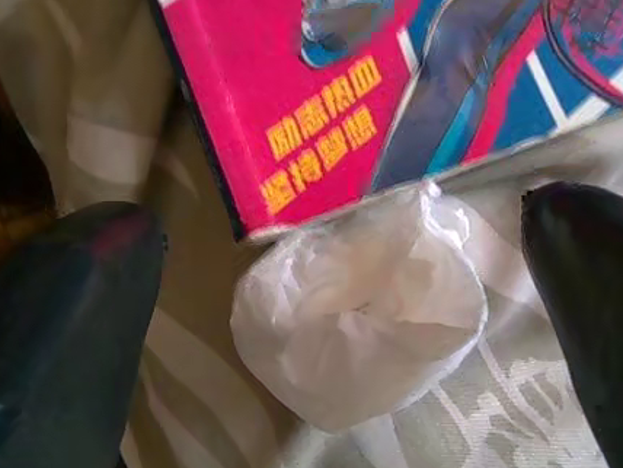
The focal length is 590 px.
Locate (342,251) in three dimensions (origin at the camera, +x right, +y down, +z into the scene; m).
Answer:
(0.006, 0.004, 0.117)

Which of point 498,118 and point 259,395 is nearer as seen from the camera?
point 498,118

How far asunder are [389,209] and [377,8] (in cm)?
4.1

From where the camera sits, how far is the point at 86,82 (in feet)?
0.46

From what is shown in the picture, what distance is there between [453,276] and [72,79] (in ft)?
0.33

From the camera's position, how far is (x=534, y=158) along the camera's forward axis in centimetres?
11.7

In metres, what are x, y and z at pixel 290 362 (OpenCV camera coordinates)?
(-0.005, 0.028, 0.125)

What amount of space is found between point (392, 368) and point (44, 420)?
0.252 ft

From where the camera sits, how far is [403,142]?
11.6 centimetres

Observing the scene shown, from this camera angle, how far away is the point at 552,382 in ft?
0.42

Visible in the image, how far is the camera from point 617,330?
0.231ft

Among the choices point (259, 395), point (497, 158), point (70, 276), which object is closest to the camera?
point (70, 276)

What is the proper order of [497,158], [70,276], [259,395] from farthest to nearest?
1. [259,395]
2. [497,158]
3. [70,276]

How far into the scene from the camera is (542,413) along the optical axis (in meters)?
0.13

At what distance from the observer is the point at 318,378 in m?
0.12

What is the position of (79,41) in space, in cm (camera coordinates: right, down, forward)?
(-5.4, -4.5, 14.0)

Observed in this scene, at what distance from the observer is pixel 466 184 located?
0.12 metres

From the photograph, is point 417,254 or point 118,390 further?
point 417,254

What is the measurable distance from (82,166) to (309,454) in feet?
0.28

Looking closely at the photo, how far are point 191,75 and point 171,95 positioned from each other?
0.50 inches

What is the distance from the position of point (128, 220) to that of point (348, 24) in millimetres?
63

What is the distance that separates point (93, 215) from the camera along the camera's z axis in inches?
3.26

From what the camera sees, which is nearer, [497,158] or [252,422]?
[497,158]
